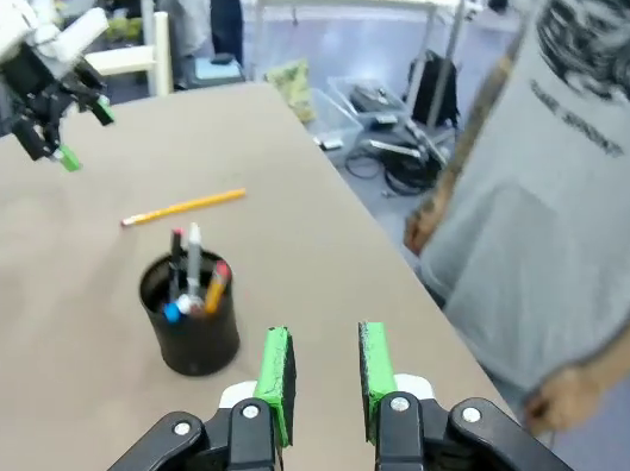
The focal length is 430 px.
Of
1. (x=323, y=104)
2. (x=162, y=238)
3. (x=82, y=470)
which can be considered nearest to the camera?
(x=82, y=470)

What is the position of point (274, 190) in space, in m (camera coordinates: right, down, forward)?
(-0.057, -0.063, 0.604)

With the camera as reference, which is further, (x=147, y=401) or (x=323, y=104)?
(x=323, y=104)

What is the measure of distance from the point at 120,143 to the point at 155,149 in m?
0.07

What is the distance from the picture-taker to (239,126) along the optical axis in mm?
724

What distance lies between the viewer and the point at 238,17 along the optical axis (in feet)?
8.19

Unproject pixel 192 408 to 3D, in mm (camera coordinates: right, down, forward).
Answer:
(-114, 159, 368)

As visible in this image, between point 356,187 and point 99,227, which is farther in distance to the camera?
point 356,187

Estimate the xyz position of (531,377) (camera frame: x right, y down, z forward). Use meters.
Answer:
(0.295, 0.191, 0.516)

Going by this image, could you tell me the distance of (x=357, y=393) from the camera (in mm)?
396

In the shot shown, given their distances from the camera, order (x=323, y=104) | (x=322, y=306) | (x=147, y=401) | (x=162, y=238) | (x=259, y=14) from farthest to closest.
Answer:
(x=323, y=104), (x=259, y=14), (x=162, y=238), (x=322, y=306), (x=147, y=401)

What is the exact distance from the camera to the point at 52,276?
1.497ft

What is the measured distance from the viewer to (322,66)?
3.20 m

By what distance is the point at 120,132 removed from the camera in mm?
688

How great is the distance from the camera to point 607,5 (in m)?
0.31

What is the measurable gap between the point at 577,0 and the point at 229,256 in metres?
0.49

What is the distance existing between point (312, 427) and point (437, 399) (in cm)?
12.8

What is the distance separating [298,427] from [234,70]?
5.987ft

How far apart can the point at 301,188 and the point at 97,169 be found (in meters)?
0.32

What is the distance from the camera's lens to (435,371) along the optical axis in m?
0.42

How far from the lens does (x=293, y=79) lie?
7.731 ft

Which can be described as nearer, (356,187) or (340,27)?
(356,187)

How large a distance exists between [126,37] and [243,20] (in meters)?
1.05
